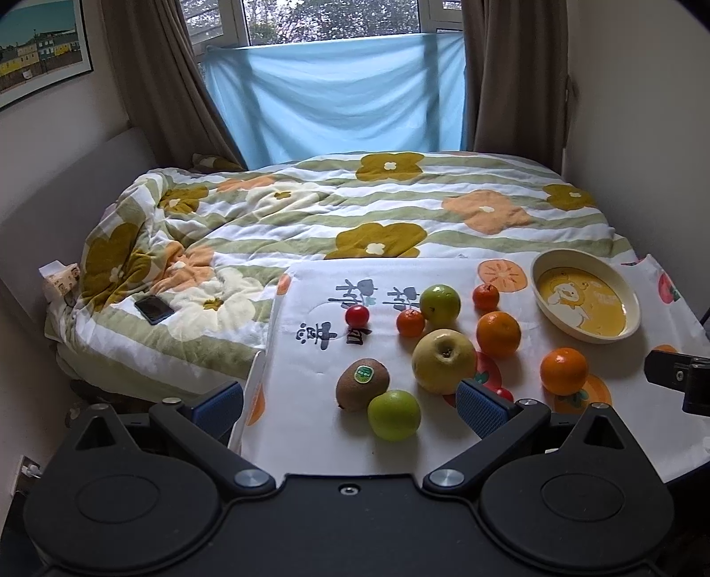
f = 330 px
If a hand at the photo's centre reaches for the phone, does it go right or left? Answer: Left
If this image were projected onto a thin screen and watched from in front of the screen, would the phone appear to the left or right of the green apple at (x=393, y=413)? Answer: Left
If a robot cleared objects in order of distance from the camera, nearest first, would the green apple be cleared before the phone? Answer: Yes
If this image loads line by line from the bottom up, which of the green apple or the phone appears on screen first? Answer: The green apple
To stretch a string straight from the camera to one object, which needs the longer string, the phone or the green apple? Answer: The phone
